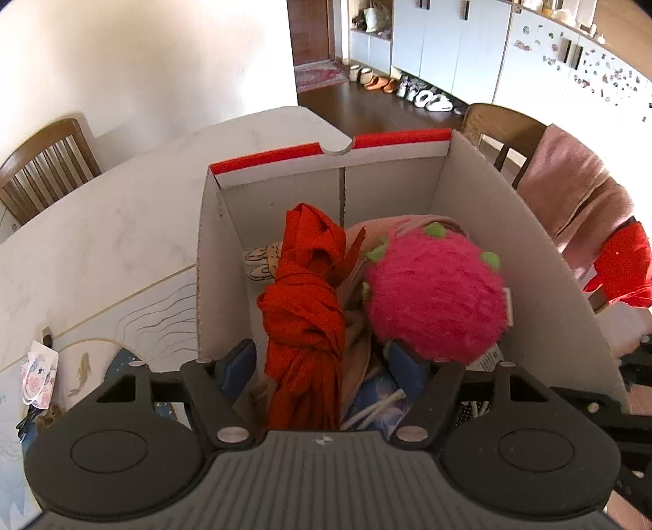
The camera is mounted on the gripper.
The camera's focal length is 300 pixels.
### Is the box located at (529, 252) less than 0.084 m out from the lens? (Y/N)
N

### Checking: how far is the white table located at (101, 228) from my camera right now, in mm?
Depth: 334 mm.

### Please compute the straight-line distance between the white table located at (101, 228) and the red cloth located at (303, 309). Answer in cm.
Looks like 35.3 cm.

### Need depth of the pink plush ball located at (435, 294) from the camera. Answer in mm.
The depth is 152 mm.

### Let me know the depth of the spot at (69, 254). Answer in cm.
Maybe 31.4 cm.

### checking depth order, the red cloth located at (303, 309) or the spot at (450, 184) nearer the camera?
Closer: the red cloth located at (303, 309)

